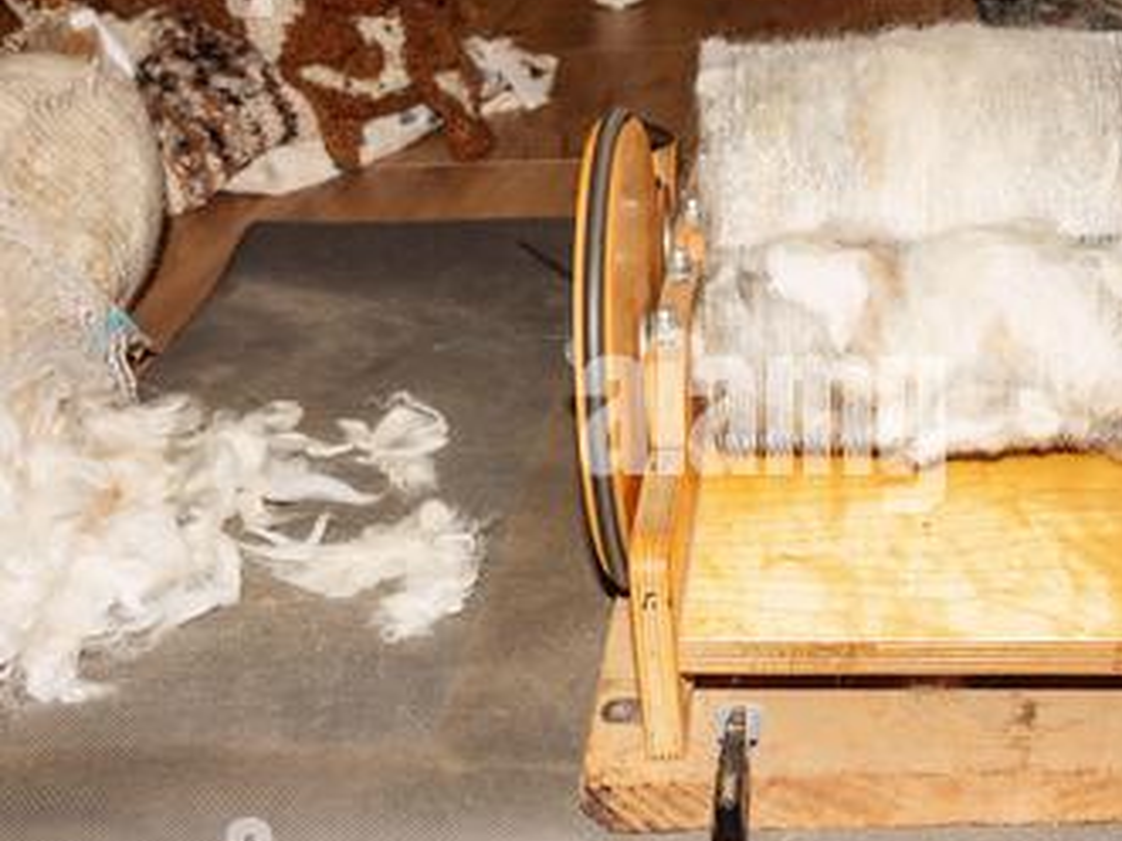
Query: For this image, is the camera closer to the point at (x=767, y=96) or not, when compared with the metal clamp? (Y/N)
Result: N
Query: What's the length of the vector from the large wooden wheel at (x=615, y=323) to the metal clamp at (x=733, y=798)? Report lengths in inches.
Result: 8.2 inches
Query: Please report the distance between the lens and the large wooden wheel. Report lengths in inches.
Result: 38.5 inches
Query: Calculate the distance from the point at (x=940, y=296) to the point at (x=767, y=96). Report lengths in inches.
Result: 6.0 inches
Query: What's the distance from my viewpoint to the point at (x=737, y=795)? Report lengths in inches.
Result: 37.3 inches
Query: Range to the point at (x=940, y=296)? Report lengths in inches.
Result: 40.8 inches
Query: Would you say the point at (x=615, y=730) sits under 20 inches away from the camera? (Y/N)
Result: N
Query: What's the distance between the point at (x=737, y=795) and the point at (x=615, y=730)? Report lengths in inches.
Result: 2.7 inches
